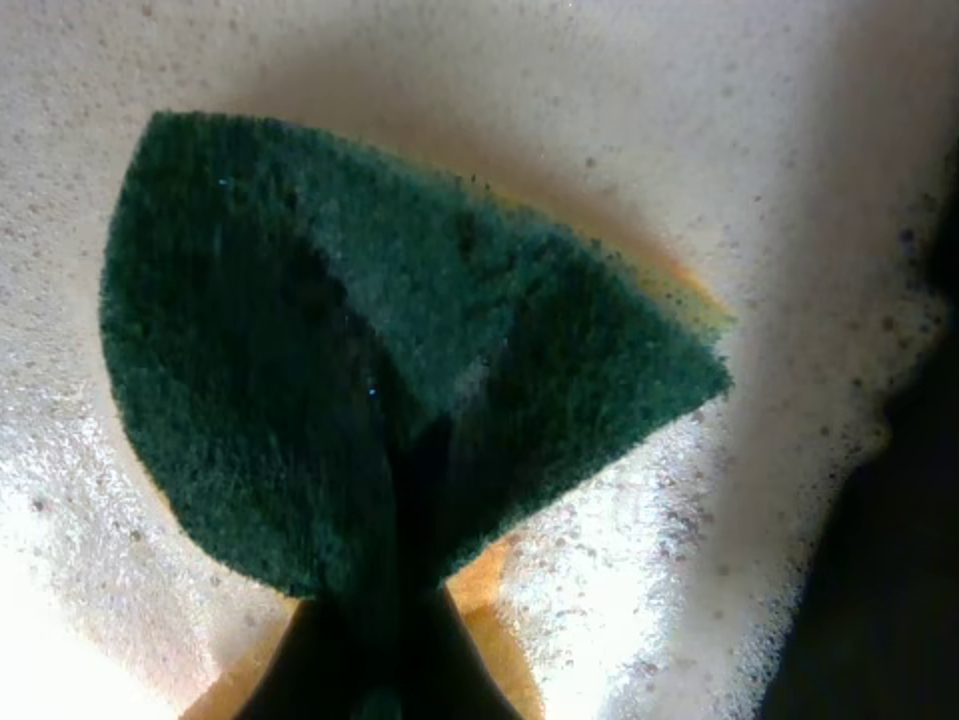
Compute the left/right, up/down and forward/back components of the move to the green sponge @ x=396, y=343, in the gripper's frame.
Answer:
Right 0.3 centimetres / up 3.6 centimetres / forward 0.9 centimetres.
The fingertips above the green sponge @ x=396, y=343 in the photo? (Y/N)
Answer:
N.
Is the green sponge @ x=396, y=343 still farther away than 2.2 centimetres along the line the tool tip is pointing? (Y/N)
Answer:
N.
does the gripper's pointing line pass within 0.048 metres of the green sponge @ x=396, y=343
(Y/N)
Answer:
Y.
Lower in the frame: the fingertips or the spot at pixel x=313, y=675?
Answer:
The spot at pixel x=313, y=675.
